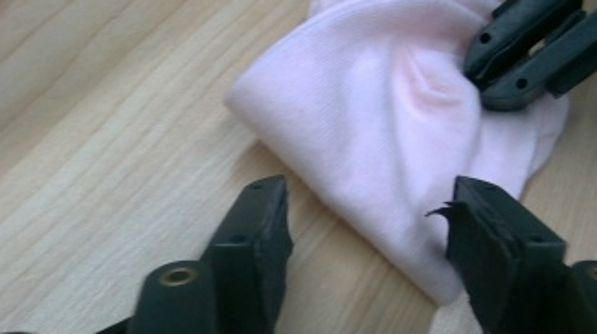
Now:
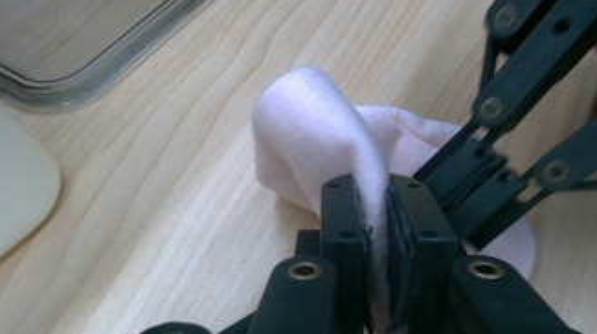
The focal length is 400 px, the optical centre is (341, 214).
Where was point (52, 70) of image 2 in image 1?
out of view
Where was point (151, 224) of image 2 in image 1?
[106, 78]
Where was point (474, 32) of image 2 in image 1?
out of view
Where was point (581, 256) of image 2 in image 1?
[583, 184]
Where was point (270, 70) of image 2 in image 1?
out of view
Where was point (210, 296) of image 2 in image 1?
[178, 166]
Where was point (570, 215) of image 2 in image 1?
[572, 146]
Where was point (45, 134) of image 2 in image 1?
out of view
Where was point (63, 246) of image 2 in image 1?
out of view
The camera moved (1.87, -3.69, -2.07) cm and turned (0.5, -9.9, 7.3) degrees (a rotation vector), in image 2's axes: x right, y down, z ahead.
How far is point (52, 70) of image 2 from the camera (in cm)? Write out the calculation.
Match in image 1: out of view, so can't triangulate
Estimated depth ≈ 19.9 cm
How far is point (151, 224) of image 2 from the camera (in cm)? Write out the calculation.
Match in image 1: (106, 78)
Lens distortion: small
Corrected for the turn = (106, 78) rotated by (-0.5, 9.9, -7.3) degrees = (178, 117)
Disparity in y = 117 − 224 = -107 px
Pixels from centre = 117 − 214 = -97 px
Depth = (focal length × move down − pixels from centre × move ahead) ÷ disparity = (400 × (-3.69) − (-97) × (-2.07)) ÷ (-107) = (-1476 − 200.79) ÷ (-107) = -1676.79 ÷ (-107) = 15.7 cm
